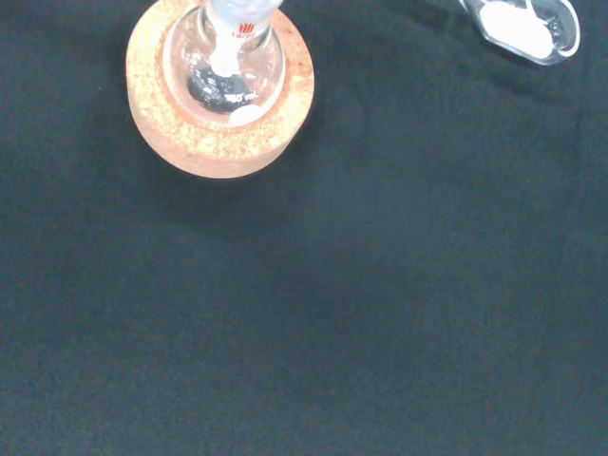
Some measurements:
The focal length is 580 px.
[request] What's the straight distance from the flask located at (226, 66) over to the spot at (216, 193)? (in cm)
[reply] 6.2 cm
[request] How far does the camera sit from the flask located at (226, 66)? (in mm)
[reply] 221 mm
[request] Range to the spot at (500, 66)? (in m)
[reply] 0.316 m
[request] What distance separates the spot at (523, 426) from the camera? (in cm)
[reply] 28.0 cm
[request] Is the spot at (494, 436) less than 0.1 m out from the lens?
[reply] no
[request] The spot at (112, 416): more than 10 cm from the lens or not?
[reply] yes
